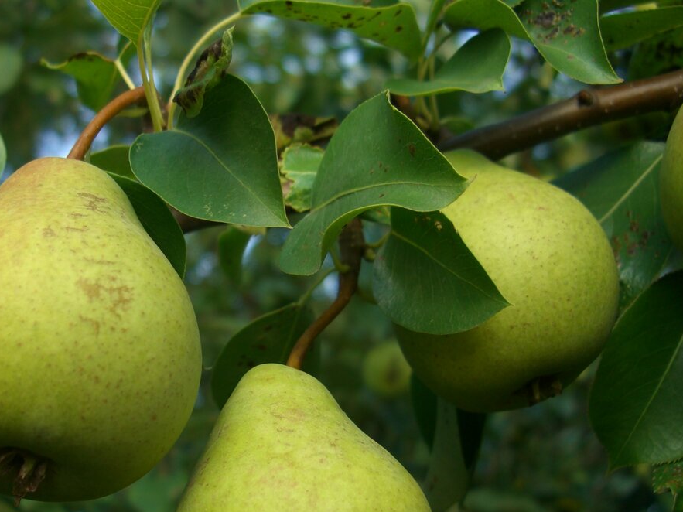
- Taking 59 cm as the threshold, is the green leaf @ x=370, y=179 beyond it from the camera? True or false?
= False.
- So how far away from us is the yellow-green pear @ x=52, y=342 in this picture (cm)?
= 33
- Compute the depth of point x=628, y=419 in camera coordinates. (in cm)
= 44
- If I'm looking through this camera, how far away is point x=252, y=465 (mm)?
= 368
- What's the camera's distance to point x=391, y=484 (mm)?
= 368
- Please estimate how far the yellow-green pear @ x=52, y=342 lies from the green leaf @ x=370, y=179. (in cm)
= 11
